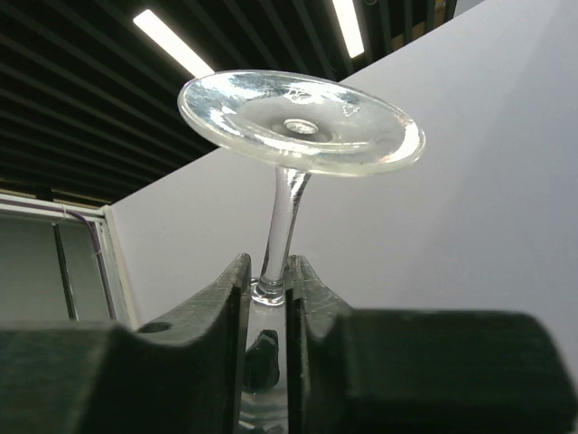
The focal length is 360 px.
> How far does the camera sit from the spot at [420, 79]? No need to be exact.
0.61 m
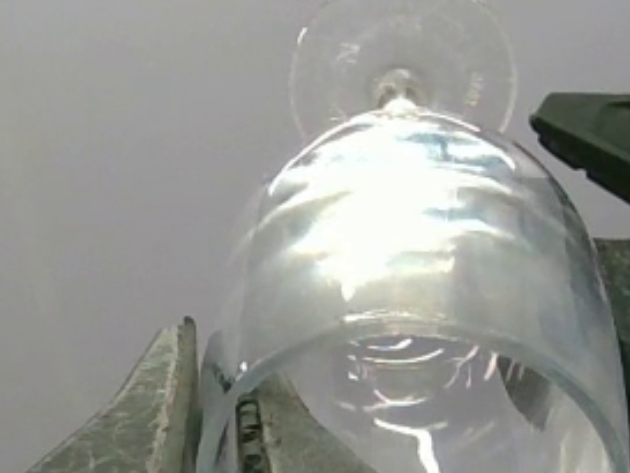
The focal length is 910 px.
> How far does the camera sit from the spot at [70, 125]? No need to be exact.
0.70 m
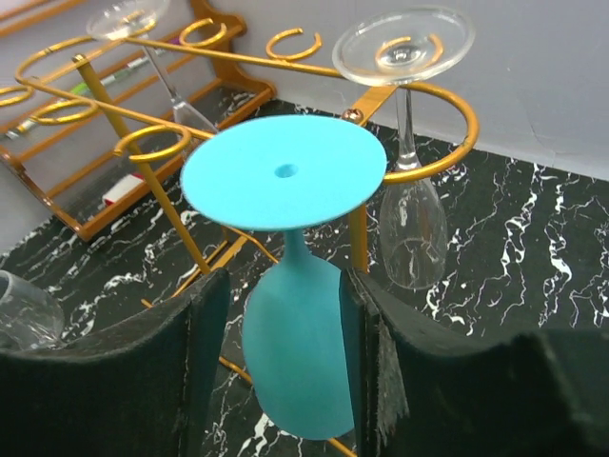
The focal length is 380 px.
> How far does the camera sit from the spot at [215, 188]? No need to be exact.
0.13 m
